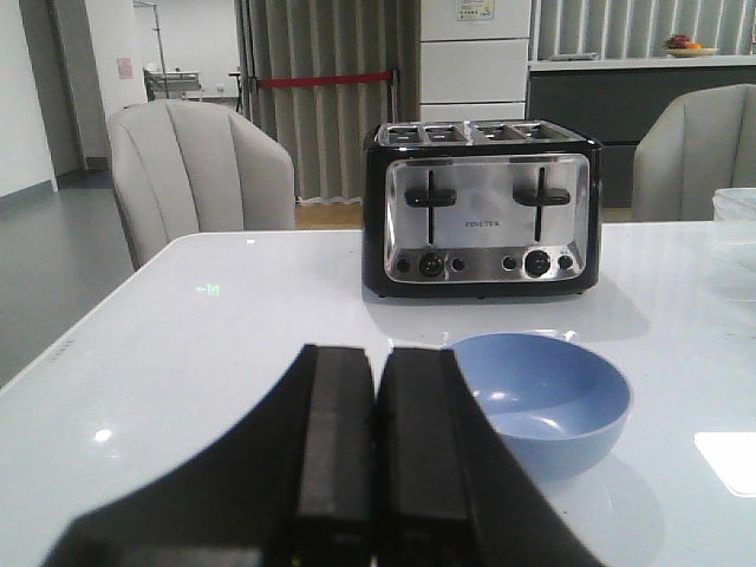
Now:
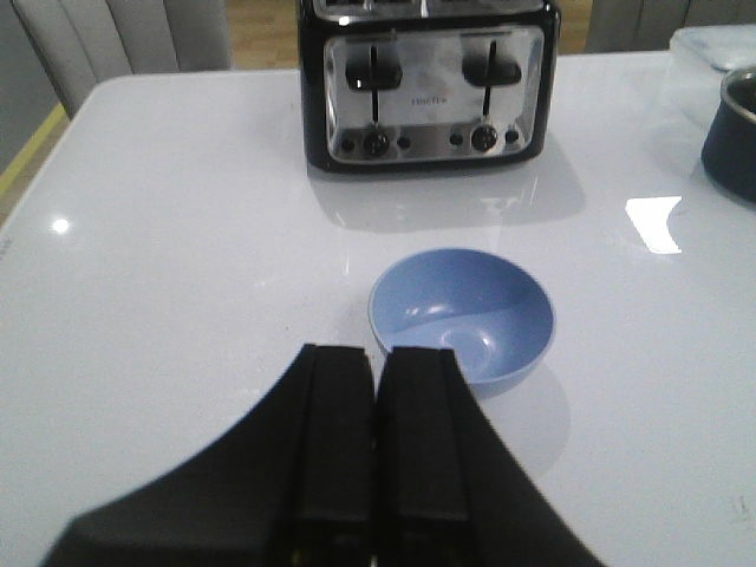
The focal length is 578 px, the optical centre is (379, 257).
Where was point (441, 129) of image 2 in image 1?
[495, 252]
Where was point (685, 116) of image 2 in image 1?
[741, 265]
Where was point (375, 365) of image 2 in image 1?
hidden
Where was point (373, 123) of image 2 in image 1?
[429, 244]
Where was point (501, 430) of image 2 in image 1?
[580, 521]
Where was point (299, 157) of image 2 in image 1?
[355, 286]
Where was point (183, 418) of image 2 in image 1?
hidden
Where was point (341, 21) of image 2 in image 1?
[402, 149]
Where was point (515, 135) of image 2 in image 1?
[569, 260]
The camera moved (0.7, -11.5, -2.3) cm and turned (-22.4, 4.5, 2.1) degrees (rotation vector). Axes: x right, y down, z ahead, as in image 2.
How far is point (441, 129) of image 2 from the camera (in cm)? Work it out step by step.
In image 1: (495, 252)
Lens distortion: small
With the camera's turn undone = (495, 252) rotated by (22.4, -4.5, -2.1) degrees = (451, 11)
Shift in y = 11 - 129 = -118 px
Pixels from centre = 11 - 257 = -246 px
Depth = (focal length × move down - pixels from centre × move ahead) / shift = (578 × (-11.5) - (-246) × (-2.3)) / (-118) = (-6647 - 565.8) / (-118) = -7212.8 / (-118) = 61.1 cm
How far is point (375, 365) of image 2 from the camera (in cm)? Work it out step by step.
In image 1: hidden, so can't triangulate
Depth ≈ 45.4 cm
